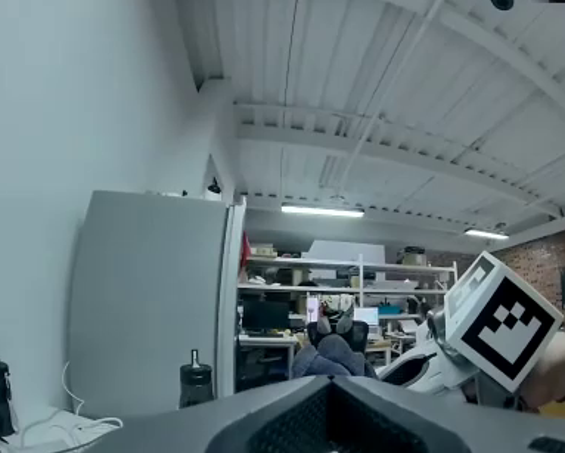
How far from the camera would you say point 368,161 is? It's roughly 266.6 cm from the lens.
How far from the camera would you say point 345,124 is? It's roughly 216.8 cm from the lens.
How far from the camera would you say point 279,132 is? It's roughly 229.4 cm from the lens.
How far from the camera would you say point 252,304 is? It's roughly 289.4 cm from the lens.
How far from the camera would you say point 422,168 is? It's roughly 226.7 cm from the lens.
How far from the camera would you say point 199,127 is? It's roughly 159.6 cm from the lens.
